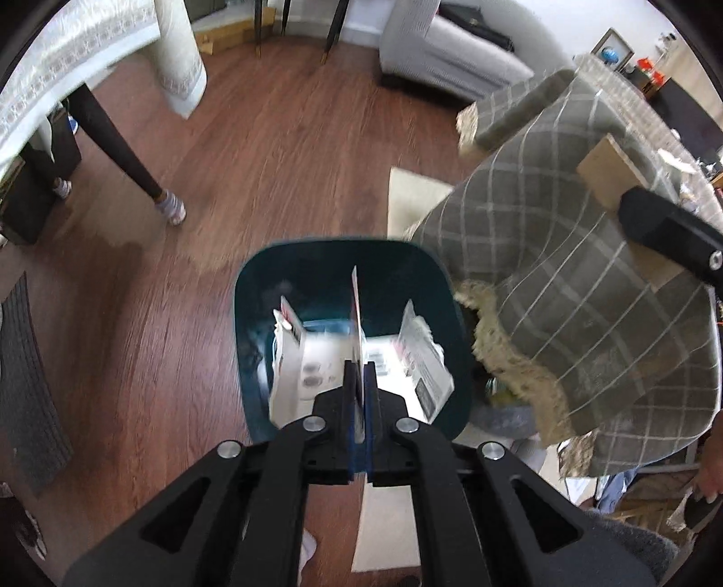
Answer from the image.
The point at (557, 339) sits 17.0 centimetres from the camera.
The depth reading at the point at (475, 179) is 23.9 centimetres.
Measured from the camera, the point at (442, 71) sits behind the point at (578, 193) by 55.9 centimetres.
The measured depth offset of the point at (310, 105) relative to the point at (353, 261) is 41.8 centimetres.
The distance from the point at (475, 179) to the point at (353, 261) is 16.4 centimetres.
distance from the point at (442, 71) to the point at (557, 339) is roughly 102.6 centimetres
